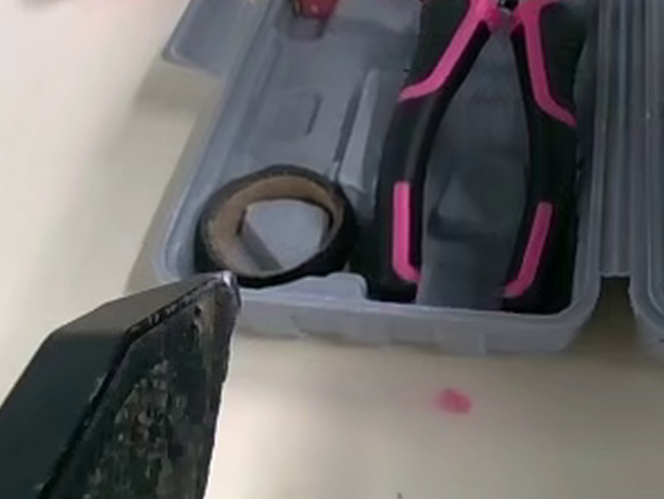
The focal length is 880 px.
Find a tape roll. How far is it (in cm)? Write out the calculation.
Location: (220, 251)
Edge pixels: (196, 244), (349, 208)
Size in pixels = √((349 − 196)² + (244 − 208)²) = 157 px
Physical size ≈ 4.1 cm
Distance = focal length × physical size / size in pixels = 880 × 4.1 / 157 = 23.0 cm
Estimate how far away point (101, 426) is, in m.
0.07
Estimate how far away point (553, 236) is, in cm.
22.5
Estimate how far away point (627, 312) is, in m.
0.23
